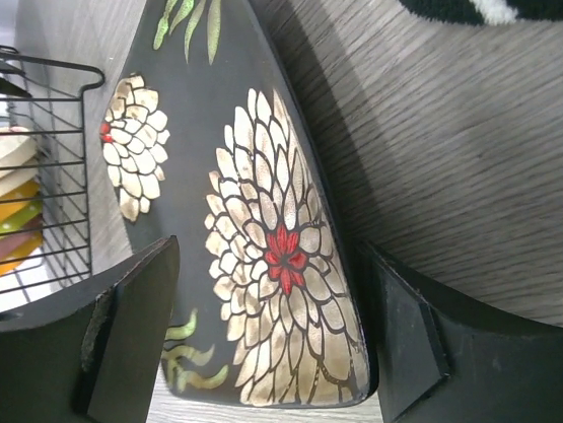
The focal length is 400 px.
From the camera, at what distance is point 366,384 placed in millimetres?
132

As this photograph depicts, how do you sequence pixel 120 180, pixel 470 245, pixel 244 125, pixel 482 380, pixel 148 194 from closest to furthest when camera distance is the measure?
pixel 482 380
pixel 470 245
pixel 244 125
pixel 148 194
pixel 120 180

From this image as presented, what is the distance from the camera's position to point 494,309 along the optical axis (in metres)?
0.087

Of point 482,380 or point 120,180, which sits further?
point 120,180

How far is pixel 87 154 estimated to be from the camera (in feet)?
1.292

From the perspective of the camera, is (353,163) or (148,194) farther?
(148,194)

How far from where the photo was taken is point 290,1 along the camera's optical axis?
0.529 ft

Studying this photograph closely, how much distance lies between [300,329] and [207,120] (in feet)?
0.354

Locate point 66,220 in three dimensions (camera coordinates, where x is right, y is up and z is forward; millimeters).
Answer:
(-267, -11, 483)

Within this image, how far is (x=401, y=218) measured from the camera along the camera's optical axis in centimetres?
13.9

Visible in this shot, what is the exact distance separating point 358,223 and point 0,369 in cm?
12.2

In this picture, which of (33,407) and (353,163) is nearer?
(33,407)

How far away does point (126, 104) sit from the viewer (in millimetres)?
249

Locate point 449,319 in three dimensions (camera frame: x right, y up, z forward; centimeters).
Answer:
(3.3, -2.1, 7.8)

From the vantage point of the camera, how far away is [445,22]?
11.7 centimetres

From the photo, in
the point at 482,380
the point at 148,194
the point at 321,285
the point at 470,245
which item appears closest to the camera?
the point at 482,380

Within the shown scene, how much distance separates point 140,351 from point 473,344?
88mm

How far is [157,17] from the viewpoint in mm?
200

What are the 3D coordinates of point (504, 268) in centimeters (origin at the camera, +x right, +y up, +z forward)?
(6.5, -1.6, 11.6)

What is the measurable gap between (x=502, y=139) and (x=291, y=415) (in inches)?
6.57

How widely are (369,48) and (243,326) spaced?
0.137 m

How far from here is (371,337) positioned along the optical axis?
132 millimetres

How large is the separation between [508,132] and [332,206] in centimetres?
5.6
